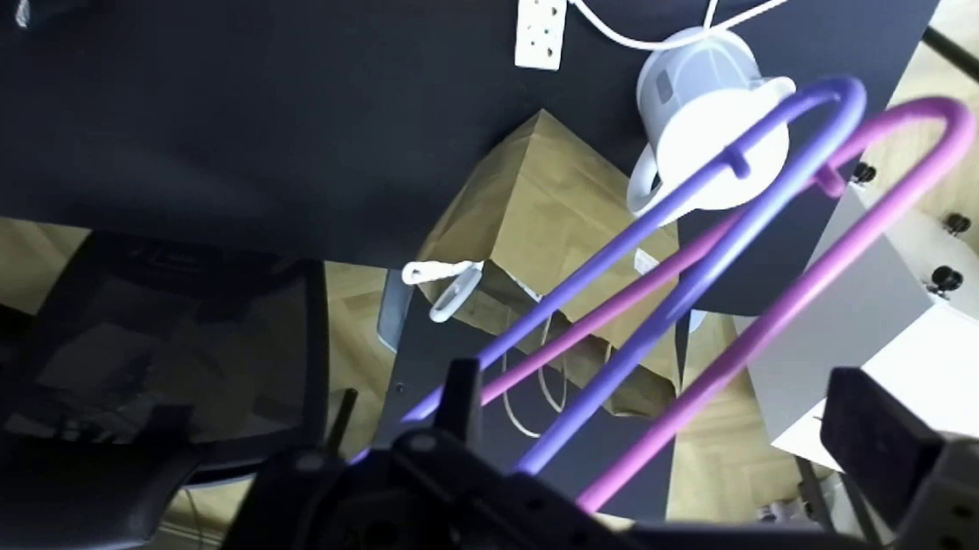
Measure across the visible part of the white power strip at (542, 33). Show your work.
True size ≈ 5.0 cm
Endpoints: (516, 32), (562, 35)
Size in the image = √((562 − 516)² + (35 − 32)²) = 46 px
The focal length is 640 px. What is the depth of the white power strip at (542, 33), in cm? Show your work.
Depth = focal length × true size / size in the image = 640 × 5.0 / 46 = 69.6 cm
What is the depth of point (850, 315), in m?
1.356
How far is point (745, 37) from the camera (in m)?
0.707
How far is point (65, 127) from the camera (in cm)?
80.6
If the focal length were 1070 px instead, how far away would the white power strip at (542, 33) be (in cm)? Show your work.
Depth = focal length × true size / size in the image = 1070 × 5.0 / 46 = 116.3 cm
